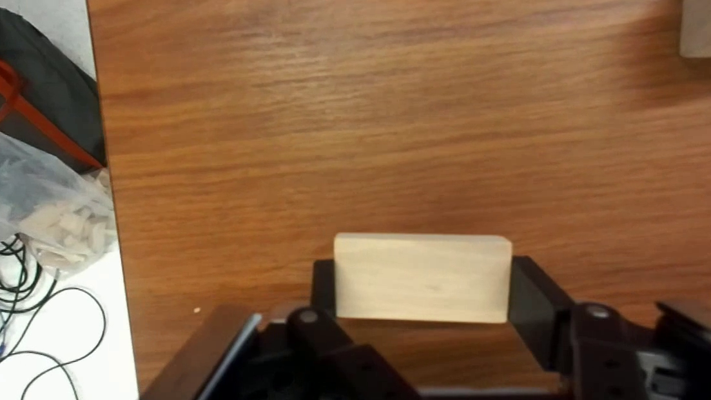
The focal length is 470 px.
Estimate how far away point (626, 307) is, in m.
0.184
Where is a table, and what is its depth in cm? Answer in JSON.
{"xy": [320, 130], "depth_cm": 19.7}
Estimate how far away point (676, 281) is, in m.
0.181
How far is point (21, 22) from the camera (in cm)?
83.5
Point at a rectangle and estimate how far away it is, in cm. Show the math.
Position in the image: (424, 278)
Opposite edges: (421, 321), (423, 234)
Size in the image = √((423 − 421)² + (321 − 234)²) = 87 px
Real size ≈ 3.2 cm
Depth = focal length × real size / size in the image = 470 × 3.2 / 87 = 17.3 cm
